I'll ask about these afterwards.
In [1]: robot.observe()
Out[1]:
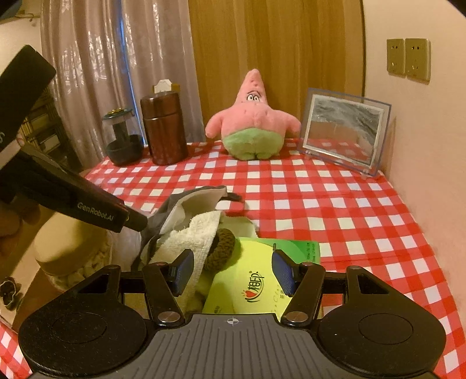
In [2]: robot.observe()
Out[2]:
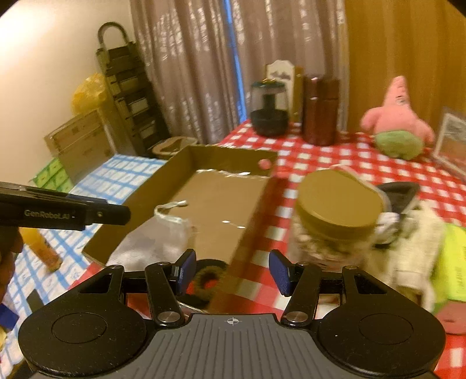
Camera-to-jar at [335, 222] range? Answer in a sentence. As far as I can tell, the jar at [335, 222] is 16.9 centimeters from the camera.
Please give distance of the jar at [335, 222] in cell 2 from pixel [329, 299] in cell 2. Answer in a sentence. The distance from the jar at [335, 222] in cell 2 to pixel [329, 299] in cell 2 is 10.6 centimeters.
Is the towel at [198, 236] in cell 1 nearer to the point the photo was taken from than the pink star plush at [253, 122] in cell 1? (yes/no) yes
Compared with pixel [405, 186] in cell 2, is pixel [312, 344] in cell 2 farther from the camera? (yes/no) no
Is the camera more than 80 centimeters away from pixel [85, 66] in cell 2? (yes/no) yes
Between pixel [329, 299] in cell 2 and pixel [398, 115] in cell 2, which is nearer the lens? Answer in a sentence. Between pixel [398, 115] in cell 2 and pixel [329, 299] in cell 2, the lens is nearest to pixel [329, 299] in cell 2.
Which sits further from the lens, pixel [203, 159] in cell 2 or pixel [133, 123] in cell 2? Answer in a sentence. As for pixel [133, 123] in cell 2 and pixel [203, 159] in cell 2, the farther away is pixel [133, 123] in cell 2.
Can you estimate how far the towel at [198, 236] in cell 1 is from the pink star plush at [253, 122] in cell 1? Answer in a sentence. The pink star plush at [253, 122] in cell 1 and the towel at [198, 236] in cell 1 are 35.4 centimeters apart.
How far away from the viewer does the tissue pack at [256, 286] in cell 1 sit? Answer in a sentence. The depth of the tissue pack at [256, 286] in cell 1 is 17.1 centimeters.
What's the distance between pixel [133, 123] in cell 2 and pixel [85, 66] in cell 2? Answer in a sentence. In the real scene, pixel [133, 123] in cell 2 and pixel [85, 66] in cell 2 are separated by 79.4 centimeters, point to point.
